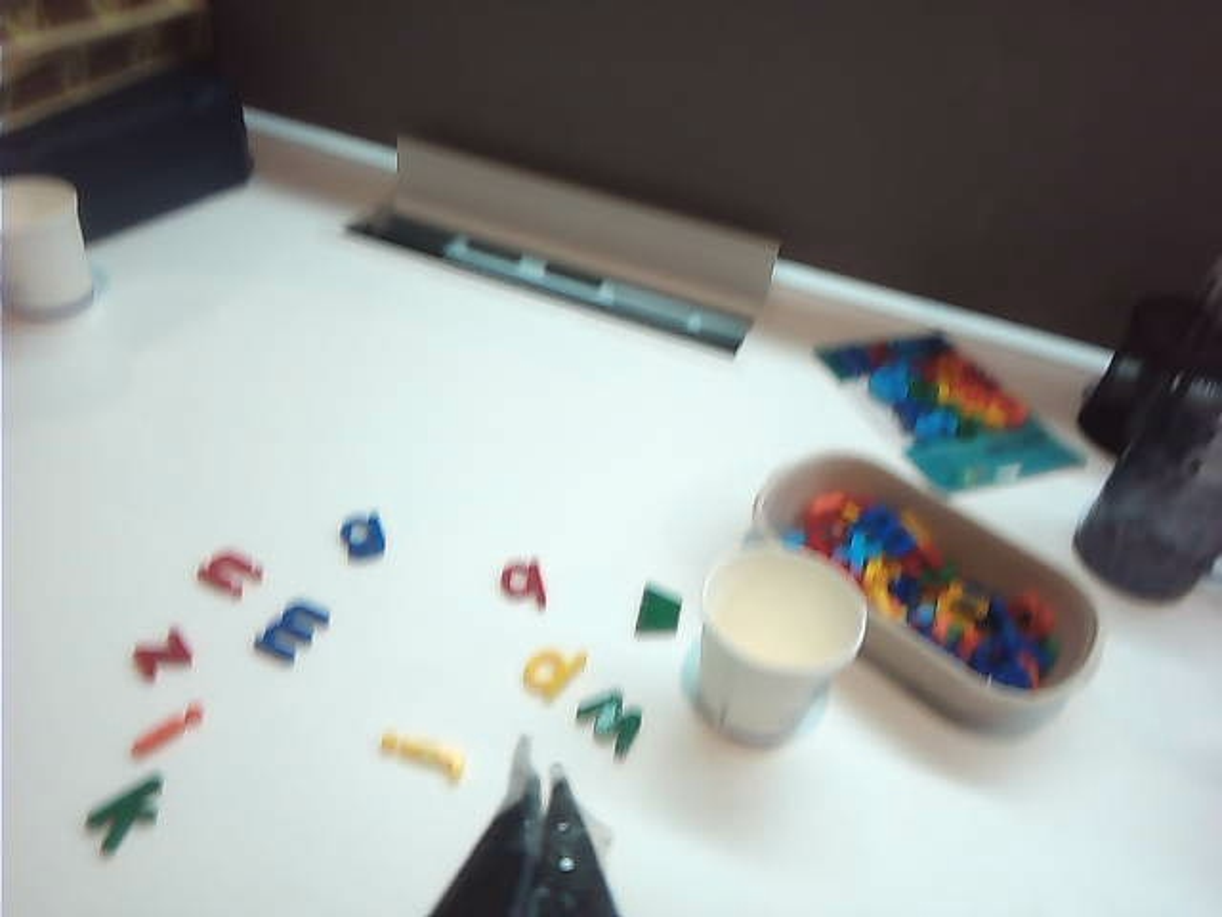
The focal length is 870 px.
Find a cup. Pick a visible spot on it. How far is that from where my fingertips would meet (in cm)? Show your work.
Where the fingertips would meet: at (540, 794), depth ≈ 9.6 cm
Cup: at (783, 610), depth ≈ 43.4 cm
Forward = object depth − fingertip depth = 43.4 − 9.6 = 33.8 cm
Right of the fingertips ≈ 9.0 cm
Down from the fingertips ≈ 4.0 cm
Distance = √(forward² + right² + down²) = √(33.8² + 9.0² + 4.0²) = 35.2 cm
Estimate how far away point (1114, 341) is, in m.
0.706
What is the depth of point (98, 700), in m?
0.415
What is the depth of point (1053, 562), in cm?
48.1
